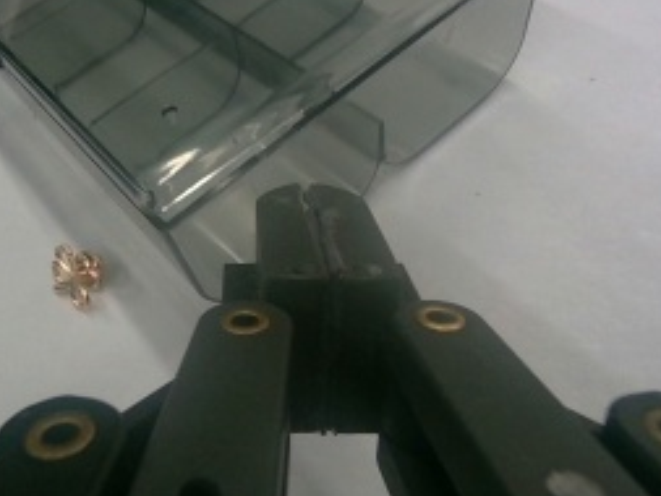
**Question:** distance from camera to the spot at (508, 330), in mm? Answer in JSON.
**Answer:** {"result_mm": 140}

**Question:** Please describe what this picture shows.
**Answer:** A dark robotic gripper with closed jaws is positioned over a white surface, near a transparent grey container and a small, shiny, copper-coloured object.

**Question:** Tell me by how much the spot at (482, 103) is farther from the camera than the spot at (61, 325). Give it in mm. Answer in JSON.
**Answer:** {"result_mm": 31}

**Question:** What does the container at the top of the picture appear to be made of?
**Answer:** It appears to be made of transparent, grey-tinted plastic.

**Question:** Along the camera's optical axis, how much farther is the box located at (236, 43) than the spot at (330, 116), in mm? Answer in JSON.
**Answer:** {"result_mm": 48}

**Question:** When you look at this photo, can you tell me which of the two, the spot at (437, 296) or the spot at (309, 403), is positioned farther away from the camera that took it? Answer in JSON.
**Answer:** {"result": "spot at (437, 296)"}

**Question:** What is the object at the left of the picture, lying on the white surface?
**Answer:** It is a small, shiny, gold or copper-coloured trinket with looped, petal-like parts.

